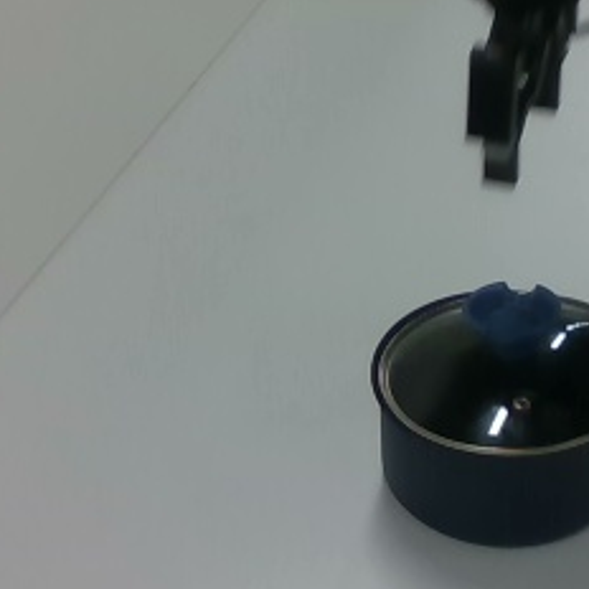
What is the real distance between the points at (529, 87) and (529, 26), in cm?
3.7
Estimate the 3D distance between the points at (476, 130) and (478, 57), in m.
0.046
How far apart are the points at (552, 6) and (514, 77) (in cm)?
4.6
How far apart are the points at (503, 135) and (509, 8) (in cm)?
7.1
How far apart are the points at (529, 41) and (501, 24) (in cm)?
2.0
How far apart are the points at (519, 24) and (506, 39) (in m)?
0.011
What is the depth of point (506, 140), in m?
0.883
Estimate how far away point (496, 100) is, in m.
0.873
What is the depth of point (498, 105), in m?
0.874
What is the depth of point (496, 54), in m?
0.863
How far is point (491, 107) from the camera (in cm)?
87.7
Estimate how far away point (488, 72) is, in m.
0.867
